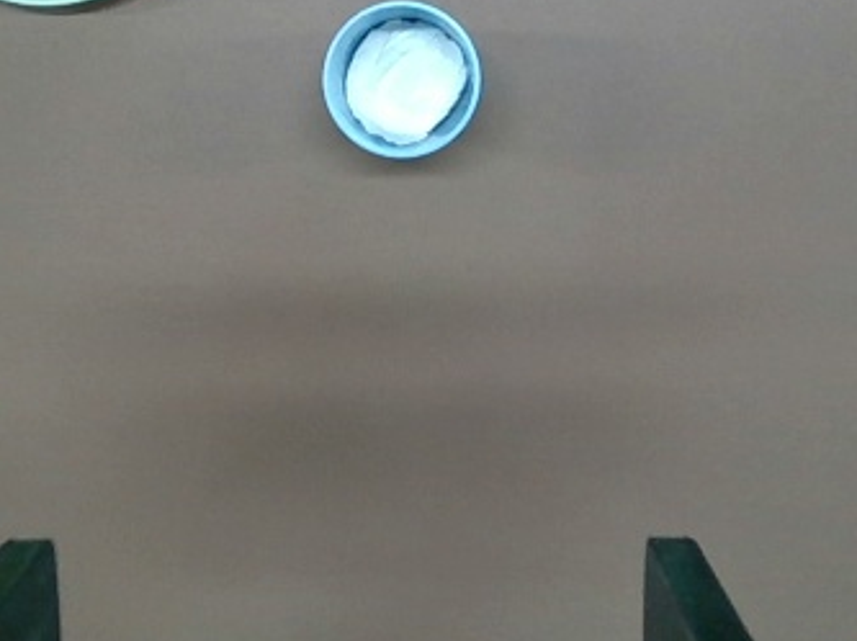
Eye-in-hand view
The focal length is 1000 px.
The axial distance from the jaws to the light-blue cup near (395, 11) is 0.378 metres.
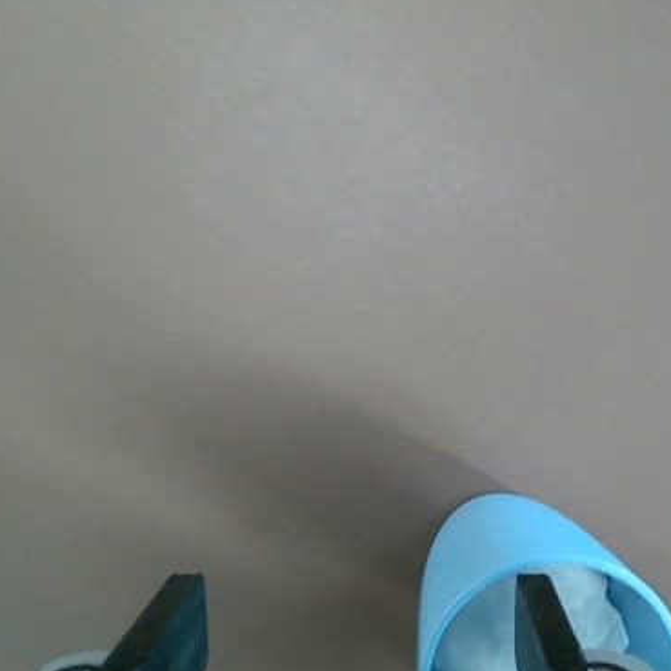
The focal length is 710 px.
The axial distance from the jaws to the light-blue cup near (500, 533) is 0.076 metres.
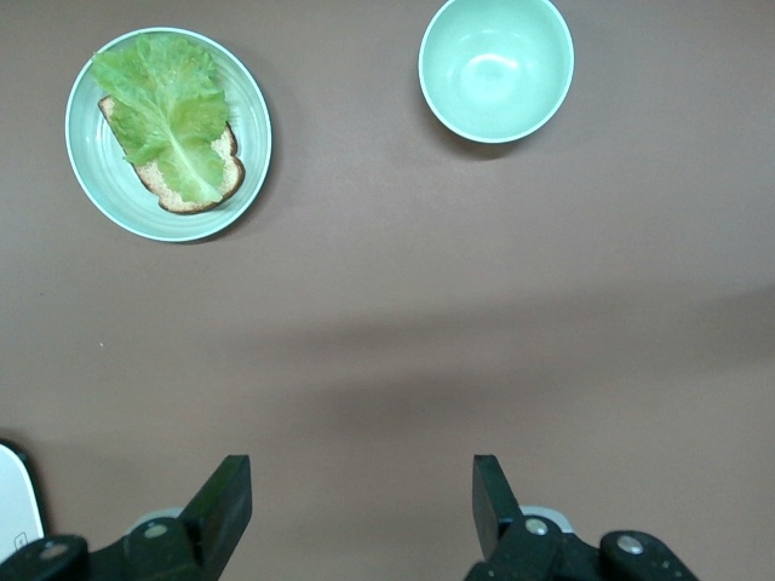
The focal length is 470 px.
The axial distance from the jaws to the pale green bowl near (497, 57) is 0.303 metres.
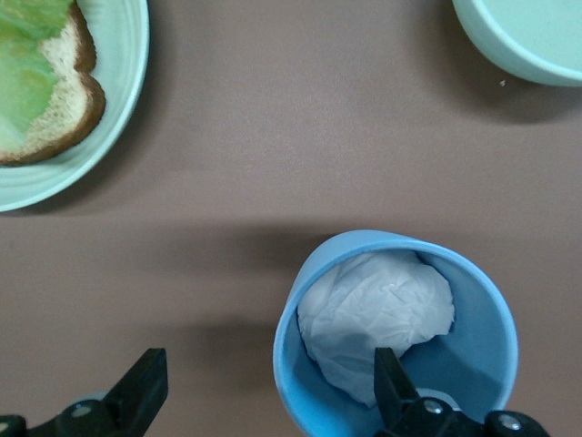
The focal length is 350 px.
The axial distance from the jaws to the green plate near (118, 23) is 0.048 metres.
